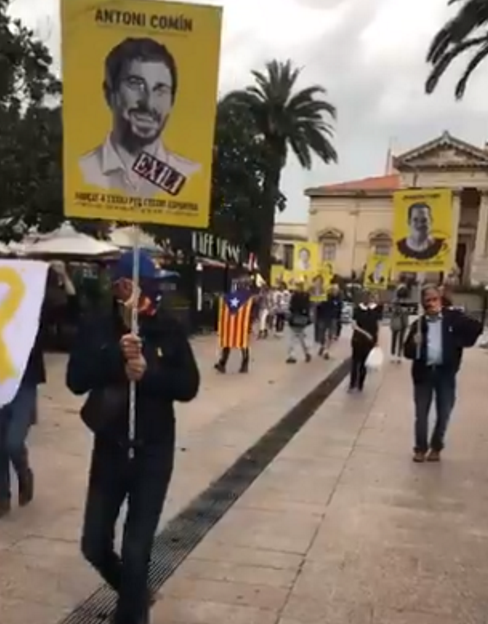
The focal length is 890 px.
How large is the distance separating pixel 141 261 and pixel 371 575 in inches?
88.6

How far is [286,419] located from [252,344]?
39.1 ft

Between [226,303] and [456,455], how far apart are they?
25.8 ft

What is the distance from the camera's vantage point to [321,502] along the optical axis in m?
6.39

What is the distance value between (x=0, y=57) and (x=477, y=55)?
34.8 ft

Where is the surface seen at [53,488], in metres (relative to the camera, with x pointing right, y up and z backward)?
(-1.37, -1.28, -6.42)

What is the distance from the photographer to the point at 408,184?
256 ft

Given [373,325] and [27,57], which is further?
[27,57]

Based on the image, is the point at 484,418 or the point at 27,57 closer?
the point at 484,418

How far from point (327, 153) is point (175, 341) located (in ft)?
119

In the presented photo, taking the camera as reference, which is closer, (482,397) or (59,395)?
(59,395)

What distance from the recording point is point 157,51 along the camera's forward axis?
401 centimetres

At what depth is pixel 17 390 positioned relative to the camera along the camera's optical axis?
549cm

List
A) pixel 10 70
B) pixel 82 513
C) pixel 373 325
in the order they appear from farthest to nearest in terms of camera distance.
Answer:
pixel 10 70, pixel 373 325, pixel 82 513

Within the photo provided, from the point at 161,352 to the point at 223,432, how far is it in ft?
18.0

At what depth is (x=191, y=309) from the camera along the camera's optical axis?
2030 centimetres

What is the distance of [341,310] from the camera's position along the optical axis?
2414 cm

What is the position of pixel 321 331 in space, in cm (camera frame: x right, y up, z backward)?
(169, -43, -1942)

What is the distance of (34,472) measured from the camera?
691 centimetres

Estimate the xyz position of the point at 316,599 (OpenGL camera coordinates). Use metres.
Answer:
(0.36, -1.44, -4.46)

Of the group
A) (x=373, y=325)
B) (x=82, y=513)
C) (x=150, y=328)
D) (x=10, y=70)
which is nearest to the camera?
(x=150, y=328)

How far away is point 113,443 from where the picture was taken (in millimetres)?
3666

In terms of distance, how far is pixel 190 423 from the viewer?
373 inches
